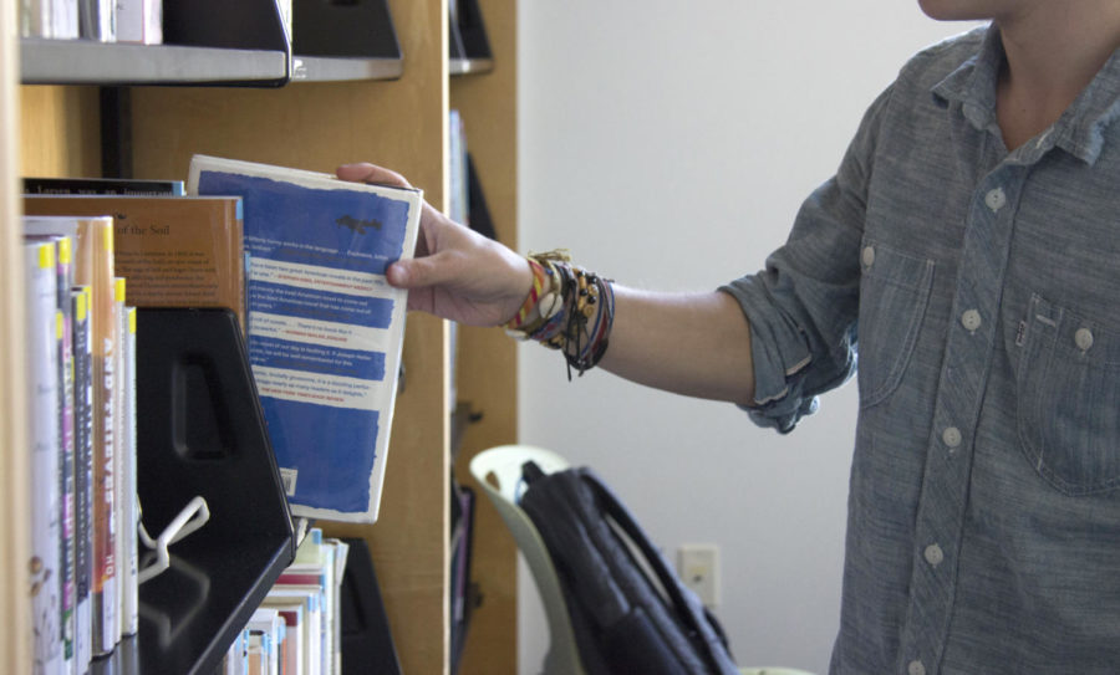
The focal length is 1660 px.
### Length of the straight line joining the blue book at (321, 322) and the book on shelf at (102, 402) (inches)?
That's roughly 7.8 in.

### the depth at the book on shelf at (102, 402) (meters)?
Somewhere near 0.807 m.

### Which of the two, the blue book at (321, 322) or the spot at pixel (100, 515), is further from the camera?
Farther: the blue book at (321, 322)

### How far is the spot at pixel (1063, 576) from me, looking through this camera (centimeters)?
104.0 cm from the camera.

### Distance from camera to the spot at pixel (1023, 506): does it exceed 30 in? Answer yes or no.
Yes

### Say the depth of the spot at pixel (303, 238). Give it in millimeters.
About 976 mm.

